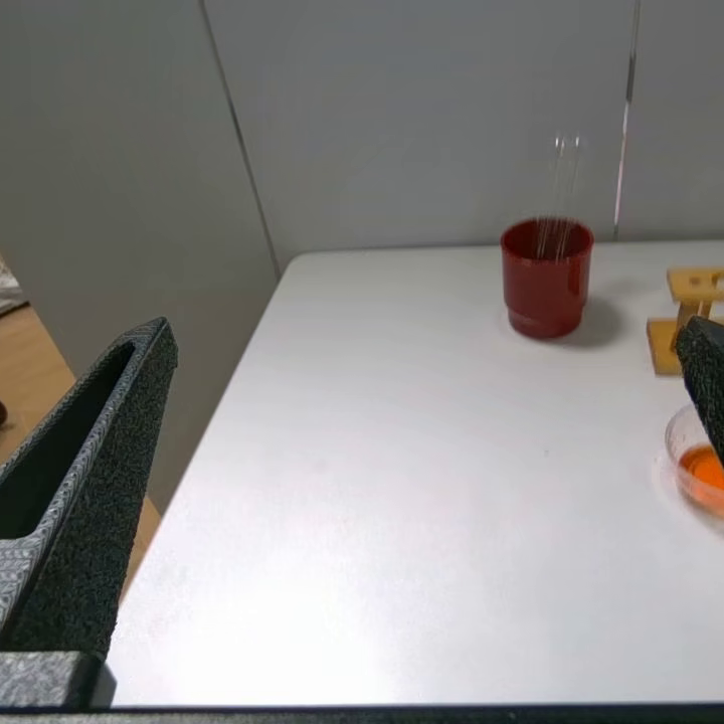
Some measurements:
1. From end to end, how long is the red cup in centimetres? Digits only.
11.2
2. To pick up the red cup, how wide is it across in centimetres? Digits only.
7.3
